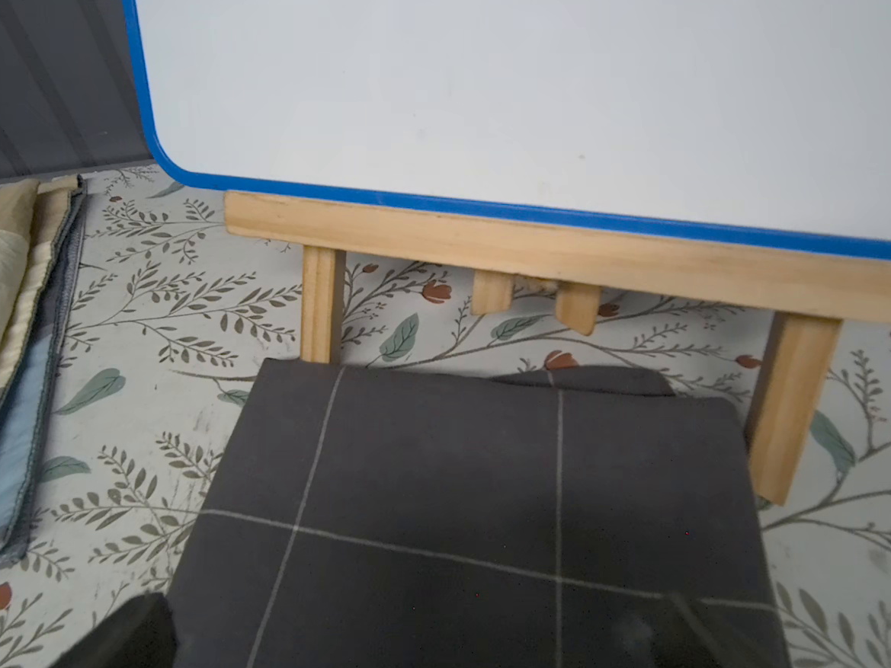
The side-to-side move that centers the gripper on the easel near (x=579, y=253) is 4.5 cm to the right.
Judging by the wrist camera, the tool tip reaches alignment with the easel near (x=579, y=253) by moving up.
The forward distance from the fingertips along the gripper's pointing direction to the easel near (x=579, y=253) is 8.2 cm.
